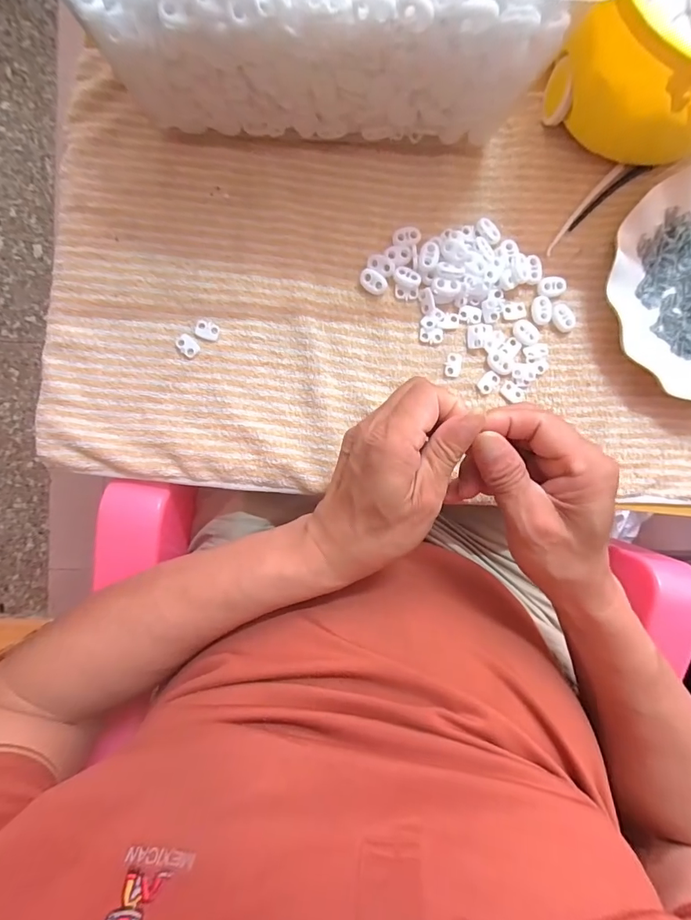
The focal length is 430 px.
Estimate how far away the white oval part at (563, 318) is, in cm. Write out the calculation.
Endpoints: (563, 302), (563, 333)
True span ≈ 2.5 cm
Span in the image = 333 − 302 = 31 px
Distance from the camera = focal length × true span ÷ span in the image = 430 × 2.5 ÷ 31 = 34.7 cm
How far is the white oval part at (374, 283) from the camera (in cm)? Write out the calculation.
Endpoints: (361, 272), (385, 291)
True span ≈ 2.4 cm
Span in the image = √((385 − 361)² + (291 − 272)²) = 31 px
Distance from the camera = focal length × true span ÷ span in the image = 430 × 2.4 ÷ 31 = 33.3 cm
